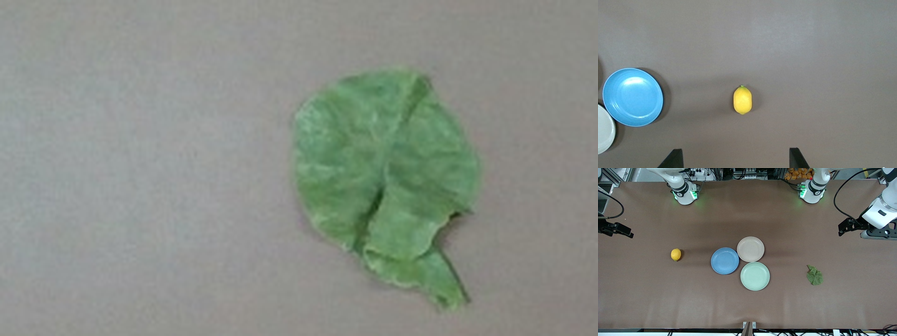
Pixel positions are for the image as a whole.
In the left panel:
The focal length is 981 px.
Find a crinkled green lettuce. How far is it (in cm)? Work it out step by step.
Pixel: (387, 180)
Opposite edges: (387, 71), (387, 281)
Size in the image = 281 - 71 = 210 px
Physical size ≈ 12.4 cm
Distance from the camera = focal length * physical size / size in the image = 981 * 12.4 / 210 = 57.9 cm
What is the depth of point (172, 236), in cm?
59.2
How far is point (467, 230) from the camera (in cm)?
59.0
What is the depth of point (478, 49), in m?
0.579
